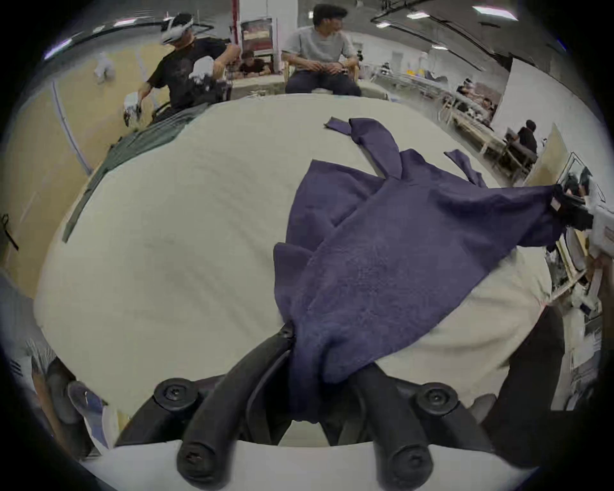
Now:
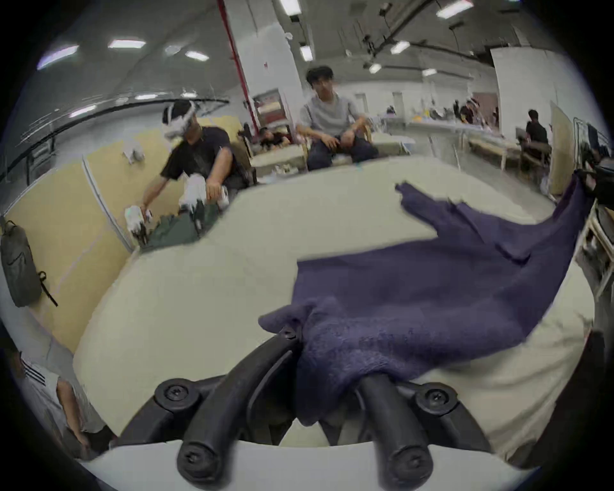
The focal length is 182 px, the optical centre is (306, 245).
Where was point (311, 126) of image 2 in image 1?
[298, 55]
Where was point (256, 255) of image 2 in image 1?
[224, 145]
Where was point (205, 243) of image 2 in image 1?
[171, 143]
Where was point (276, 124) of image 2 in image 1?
[260, 53]
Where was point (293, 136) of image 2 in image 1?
[276, 65]
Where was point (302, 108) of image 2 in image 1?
[293, 36]
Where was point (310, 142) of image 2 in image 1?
[294, 70]
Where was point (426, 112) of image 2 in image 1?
[420, 70]
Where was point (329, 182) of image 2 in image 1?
[306, 101]
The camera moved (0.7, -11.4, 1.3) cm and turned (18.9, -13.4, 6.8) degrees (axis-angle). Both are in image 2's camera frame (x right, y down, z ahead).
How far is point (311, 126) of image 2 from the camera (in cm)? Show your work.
Match in image 1: (298, 55)
Lens distortion: too large to triangulate
Estimated depth ≈ 127.6 cm
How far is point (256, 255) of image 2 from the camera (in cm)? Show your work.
Match in image 1: (224, 145)
Lens distortion: too large to triangulate
Estimated depth ≈ 47.4 cm
